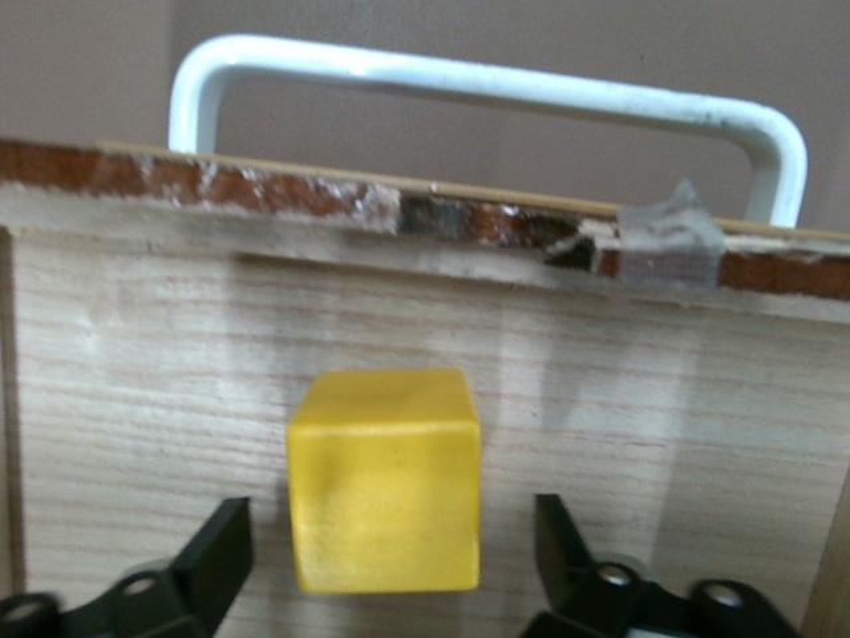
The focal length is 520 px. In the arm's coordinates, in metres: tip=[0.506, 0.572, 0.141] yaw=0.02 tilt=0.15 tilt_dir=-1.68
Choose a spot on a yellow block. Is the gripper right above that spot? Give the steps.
Yellow block: pixel (387, 480)
Where the gripper would land: (394, 508)
Offset right in the image ≈ 0.002 m
Offset up in the image ≈ 0.026 m
Image right, in the arm's axes = (cos(yaw), sin(yaw)) = (cos(0.02), sin(0.02)) = (1.000, 0.020)
Image up, in the arm's axes = (-sin(yaw), cos(yaw)) = (-0.020, 1.000)
Move = offset right · image right + offset up · image up = 0.002 · (1.000, 0.020) + 0.026 · (-0.020, 1.000) = (0.001, 0.026) m
Target = tip + move = (0.506, 0.572) + (0.001, 0.026) = (0.507, 0.598) m
Length of the move = √(0.001² + 0.026²) = 0.026 m
Lined up (within 0.02 m)? 0.026 ≥ 0.02, so no
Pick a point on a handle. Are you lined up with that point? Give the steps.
Handle: pixel (492, 83)
Where the gripper would land: (394, 508)
Offset right in the image ≈ 0.028 m
Offset up in the image ≈ 0.123 m
Image right, in the arm's axes = (cos(yaw), sin(yaw)) = (cos(0.02), sin(0.02)) = (1.000, 0.020)
Image up, in the arm's axes = (-sin(yaw), cos(yaw)) = (-0.020, 1.000)
Move = offset right · image right + offset up · image up = 0.028 · (1.000, 0.020) + 0.123 · (-0.020, 1.000) = (0.026, 0.124) m
Target = tip + move = (0.506, 0.572) + (0.026, 0.124) = (0.532, 0.696) m
Length of the move = √(0.026² + 0.124²) = 0.127 m
Lined up (within 0.02 m)? 0.127 ≥ 0.02, so no
